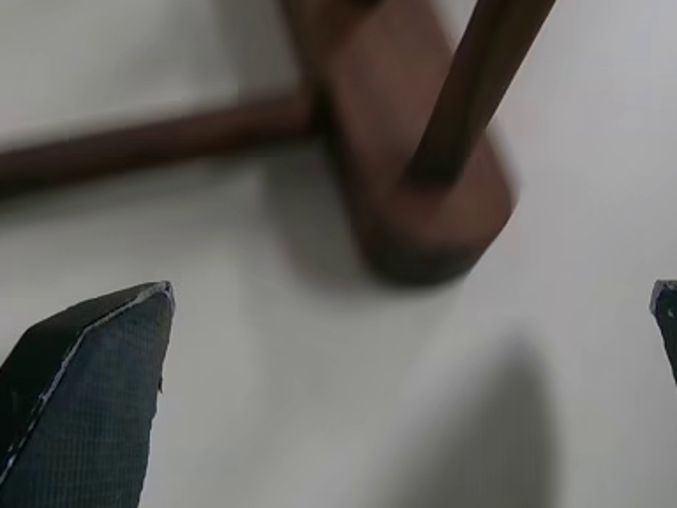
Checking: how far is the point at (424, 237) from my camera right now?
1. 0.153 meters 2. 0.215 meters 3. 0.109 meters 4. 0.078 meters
3. 0.109 meters
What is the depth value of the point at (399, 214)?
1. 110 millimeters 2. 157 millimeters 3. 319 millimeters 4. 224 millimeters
1. 110 millimeters
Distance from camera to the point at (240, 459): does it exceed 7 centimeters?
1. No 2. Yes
2. Yes
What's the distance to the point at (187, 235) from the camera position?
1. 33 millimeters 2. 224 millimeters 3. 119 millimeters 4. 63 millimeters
3. 119 millimeters
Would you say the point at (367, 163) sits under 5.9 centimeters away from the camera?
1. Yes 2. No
2. No
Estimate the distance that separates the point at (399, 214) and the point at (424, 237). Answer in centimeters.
0.5 centimeters
